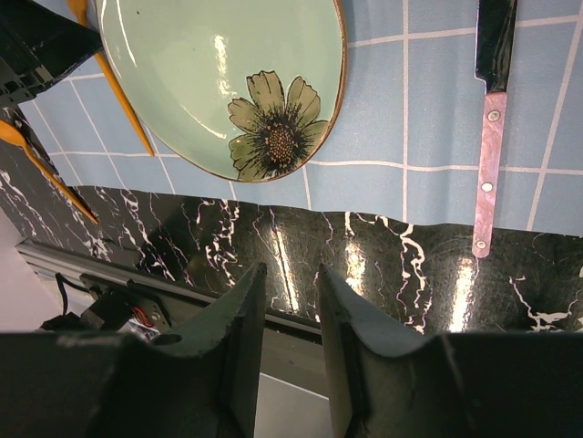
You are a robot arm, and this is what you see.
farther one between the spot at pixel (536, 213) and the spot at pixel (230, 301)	The spot at pixel (536, 213)
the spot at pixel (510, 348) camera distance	1.3 inches
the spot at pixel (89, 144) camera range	15.9 inches
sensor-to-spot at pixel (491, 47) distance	7.5 inches
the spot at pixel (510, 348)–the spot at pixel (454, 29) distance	8.2 inches
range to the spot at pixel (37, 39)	9.9 inches
